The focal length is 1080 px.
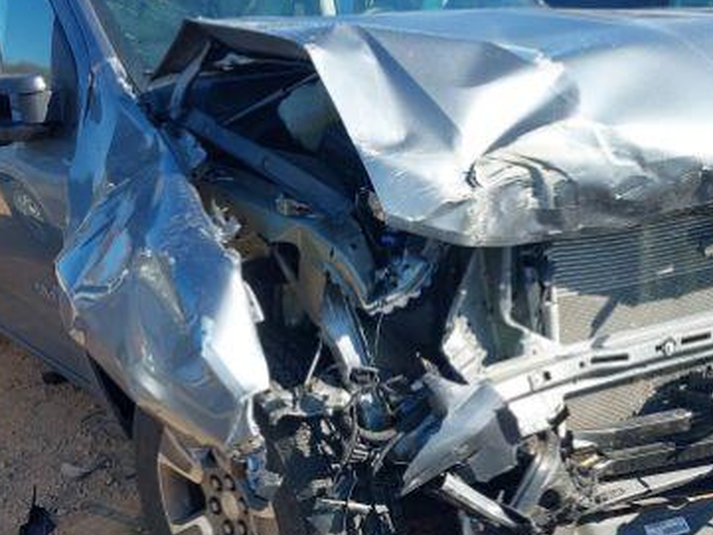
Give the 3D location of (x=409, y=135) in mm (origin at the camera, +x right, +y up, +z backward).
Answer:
(114, 283, -2325)

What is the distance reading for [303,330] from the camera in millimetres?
2627

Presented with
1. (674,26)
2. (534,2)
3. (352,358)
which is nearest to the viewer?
(352,358)

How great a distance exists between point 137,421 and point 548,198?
1.37 meters

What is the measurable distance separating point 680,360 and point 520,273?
0.54m

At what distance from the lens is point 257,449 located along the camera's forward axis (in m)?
2.30

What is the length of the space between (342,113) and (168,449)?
3.61 ft

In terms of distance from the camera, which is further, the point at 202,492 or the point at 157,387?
the point at 202,492

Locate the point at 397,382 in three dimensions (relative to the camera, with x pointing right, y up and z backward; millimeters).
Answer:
(92, -254, -2368)

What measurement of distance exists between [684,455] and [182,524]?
1341 mm

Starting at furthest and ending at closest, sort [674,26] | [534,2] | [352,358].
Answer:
[534,2], [674,26], [352,358]

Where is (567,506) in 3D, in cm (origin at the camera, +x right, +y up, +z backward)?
(47, -53, -236)

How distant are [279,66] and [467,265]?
0.94m

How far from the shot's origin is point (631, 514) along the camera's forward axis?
8.10 ft

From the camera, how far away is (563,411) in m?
2.44

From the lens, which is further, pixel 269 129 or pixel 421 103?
pixel 269 129

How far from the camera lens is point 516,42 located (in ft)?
8.56

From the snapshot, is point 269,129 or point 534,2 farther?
point 534,2

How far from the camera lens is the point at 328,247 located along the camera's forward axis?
2.39 m

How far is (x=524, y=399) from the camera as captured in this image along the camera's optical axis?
2.38 m

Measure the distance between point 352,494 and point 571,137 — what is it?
0.94 meters

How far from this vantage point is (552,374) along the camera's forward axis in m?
2.47

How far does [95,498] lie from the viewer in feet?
12.2
